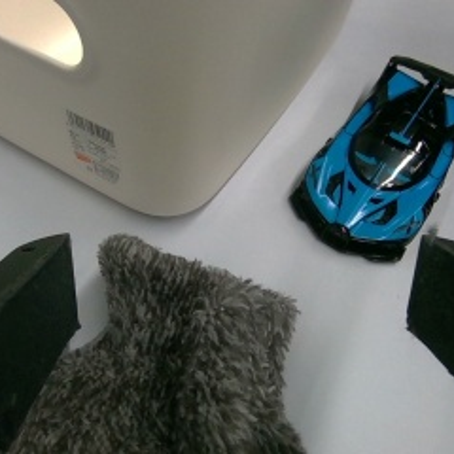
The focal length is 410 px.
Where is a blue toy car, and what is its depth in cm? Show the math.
Location: (366, 193)
Edges: (342, 129), (439, 187)
Size in pixels = √((439 − 342)² + (187 − 129)²) = 113 px
Actual size ≈ 6.3 cm
Depth = focal length × actual size ÷ size in pixels = 410 × 6.3 ÷ 113 = 22.9 cm
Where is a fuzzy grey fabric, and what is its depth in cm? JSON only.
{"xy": [169, 388], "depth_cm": 12.9}
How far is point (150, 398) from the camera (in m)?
0.13
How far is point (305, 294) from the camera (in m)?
0.21
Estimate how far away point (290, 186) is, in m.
0.25
